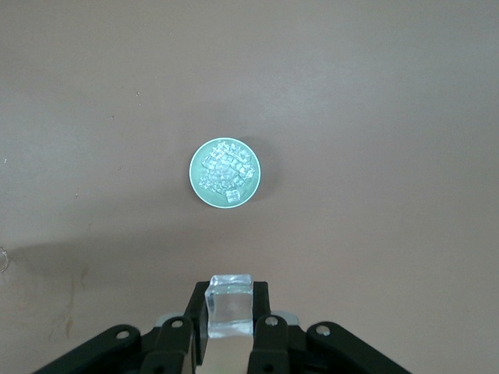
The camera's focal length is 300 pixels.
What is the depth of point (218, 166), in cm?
58.6
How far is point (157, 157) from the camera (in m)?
0.613
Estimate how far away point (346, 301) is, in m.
0.664
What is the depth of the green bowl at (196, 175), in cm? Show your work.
Real size ~ 13.5 cm
Edges: (189, 173), (260, 173)
Apparent size = 260 - 189 = 71 px
Depth = focal length * real size / apparent size = 300 * 13.5 / 71 = 57.0 cm
